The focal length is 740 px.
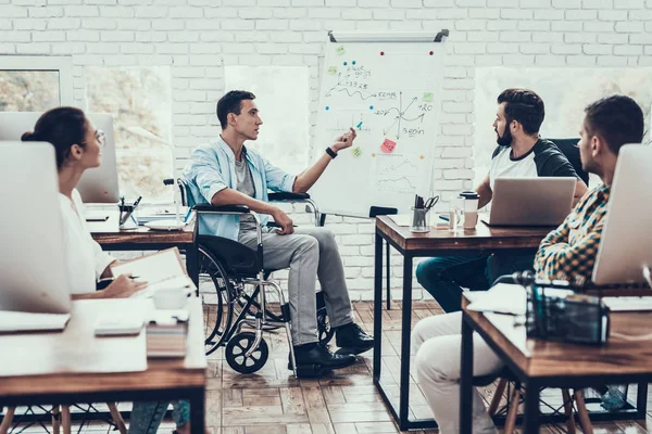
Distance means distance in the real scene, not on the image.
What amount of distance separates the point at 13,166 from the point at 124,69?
118 inches

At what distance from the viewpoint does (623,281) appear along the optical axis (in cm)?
171

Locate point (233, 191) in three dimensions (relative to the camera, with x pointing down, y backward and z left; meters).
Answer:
(-0.11, -3.26, 0.41)

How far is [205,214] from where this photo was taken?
3299 millimetres

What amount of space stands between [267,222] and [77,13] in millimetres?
1731

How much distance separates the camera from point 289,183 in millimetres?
3703

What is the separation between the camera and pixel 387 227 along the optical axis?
112 inches

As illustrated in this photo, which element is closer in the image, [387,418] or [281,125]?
[387,418]

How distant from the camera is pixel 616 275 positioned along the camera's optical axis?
1.69 meters

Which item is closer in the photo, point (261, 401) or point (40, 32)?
point (261, 401)

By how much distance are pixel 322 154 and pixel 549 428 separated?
5.91ft

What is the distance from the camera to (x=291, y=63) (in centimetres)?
430

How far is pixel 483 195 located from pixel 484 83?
1295 millimetres

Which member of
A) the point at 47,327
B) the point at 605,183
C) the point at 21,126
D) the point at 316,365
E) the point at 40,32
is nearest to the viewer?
the point at 47,327

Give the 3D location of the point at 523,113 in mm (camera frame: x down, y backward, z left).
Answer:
(-441, -3129, -837)

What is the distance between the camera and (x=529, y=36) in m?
4.38

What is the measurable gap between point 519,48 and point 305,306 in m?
2.20

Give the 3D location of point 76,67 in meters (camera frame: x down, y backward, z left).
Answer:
(-0.85, -4.21, 1.43)

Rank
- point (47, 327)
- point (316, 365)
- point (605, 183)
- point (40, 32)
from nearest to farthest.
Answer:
1. point (47, 327)
2. point (605, 183)
3. point (316, 365)
4. point (40, 32)

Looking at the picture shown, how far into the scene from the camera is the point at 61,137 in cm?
209

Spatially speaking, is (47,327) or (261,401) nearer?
(47,327)

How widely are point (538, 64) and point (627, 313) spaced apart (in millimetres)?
3028

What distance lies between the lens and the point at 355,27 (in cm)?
429
